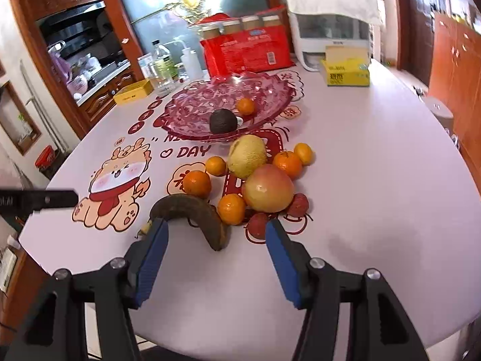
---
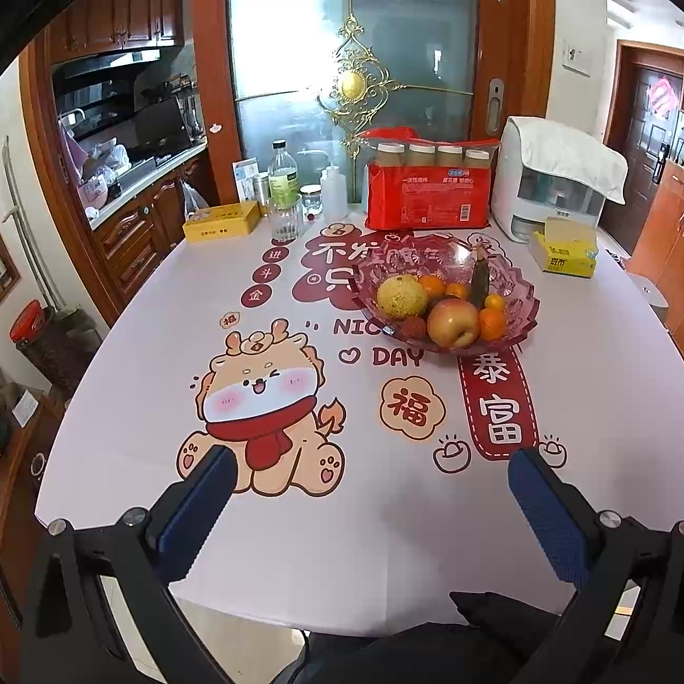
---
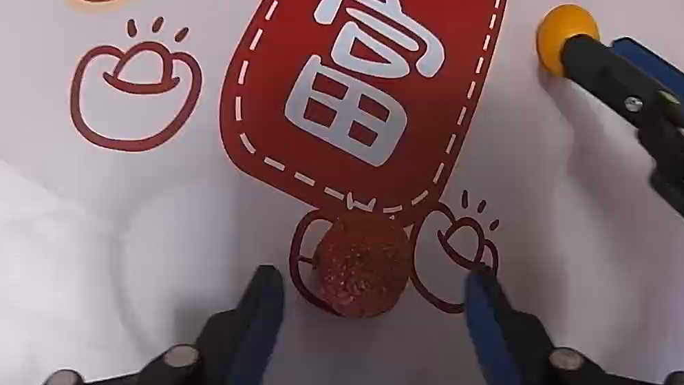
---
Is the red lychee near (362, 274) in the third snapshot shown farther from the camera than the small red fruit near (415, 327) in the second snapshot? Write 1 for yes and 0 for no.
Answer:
0
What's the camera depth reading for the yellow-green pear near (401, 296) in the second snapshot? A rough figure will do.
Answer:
401 millimetres
